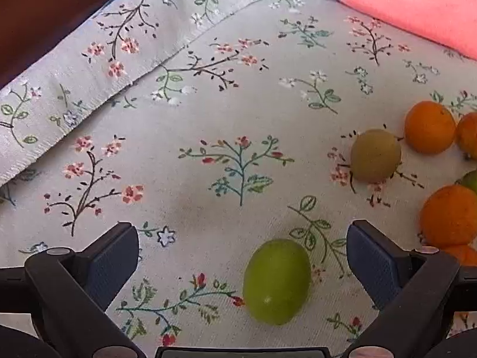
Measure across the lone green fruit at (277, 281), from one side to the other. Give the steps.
Real span ≈ 2.8 cm
Opposite edges: (243, 278), (311, 285)
Span in pixels = sqrt((311 - 243)^2 + (285 - 278)^2) = 68 px
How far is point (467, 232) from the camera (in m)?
0.186
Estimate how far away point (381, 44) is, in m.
0.314
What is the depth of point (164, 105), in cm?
25.7
